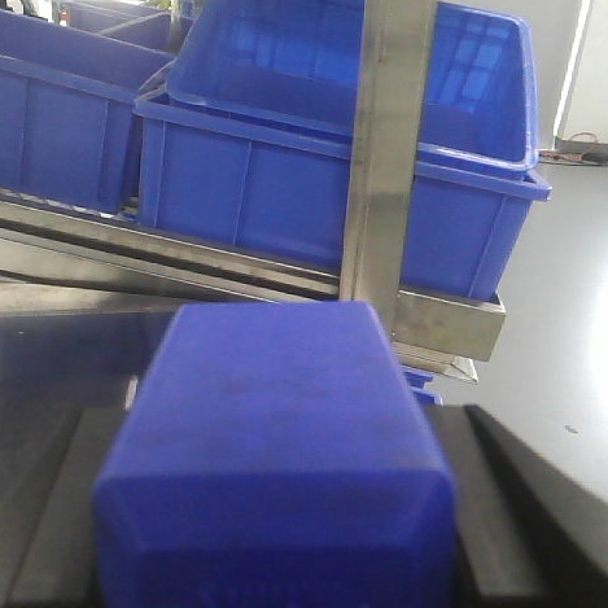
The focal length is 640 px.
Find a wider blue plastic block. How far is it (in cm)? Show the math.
Pixel: (275, 475)
Edges: (109, 455), (441, 455)
Apparent size = 441 - 109 = 332 px
True size: about 3.9 cm
Distance = focal length * true size / apparent size = 640 * 3.9 / 332 = 7.5 cm
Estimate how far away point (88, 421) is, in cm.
10.1
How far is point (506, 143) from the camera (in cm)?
82.0
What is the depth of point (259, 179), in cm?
73.8
